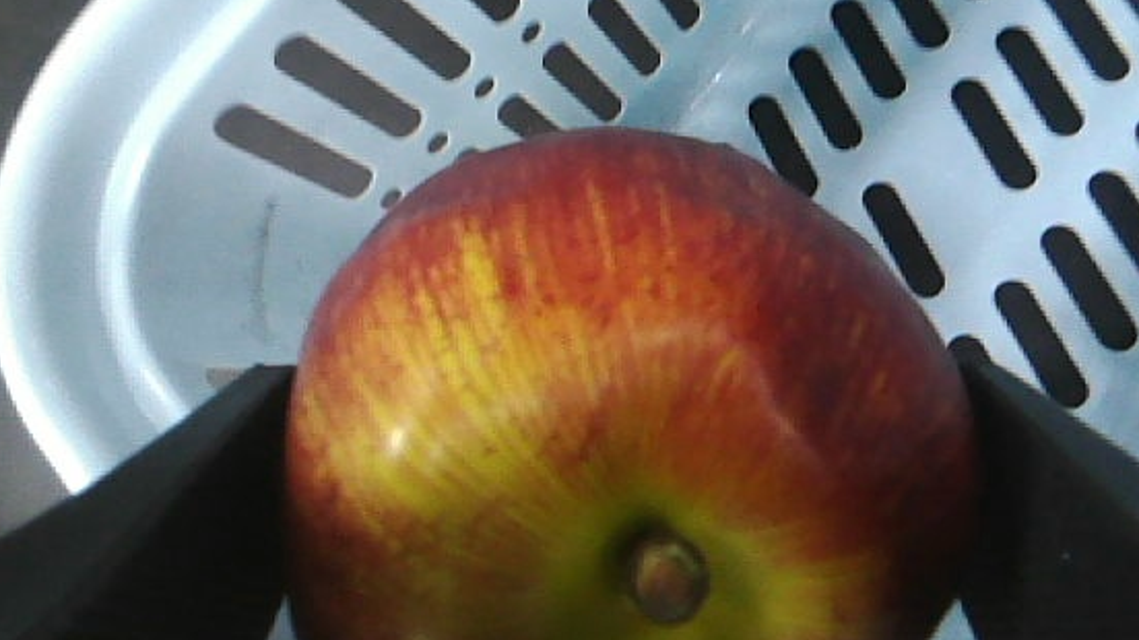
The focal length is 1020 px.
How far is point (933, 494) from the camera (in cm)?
9.9
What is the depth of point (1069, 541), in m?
0.091
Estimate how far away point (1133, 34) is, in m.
0.266
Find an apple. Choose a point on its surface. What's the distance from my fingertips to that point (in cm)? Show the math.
Where the fingertips would meet: pixel (624, 457), depth: about 12.0 cm
Apple: pixel (628, 426), depth: about 8.7 cm
Forward = object depth - fingertip depth = 8.7 - 12.0 = -3.3 cm
Right of the fingertips: about 0.0 cm
Down from the fingertips: about -1.1 cm
Total distance = sqrt(forward^2 + right^2 + down^2) = sqrt((-3.3)^2 + 0.0^2 + (-1.1)^2) = 3.5 cm
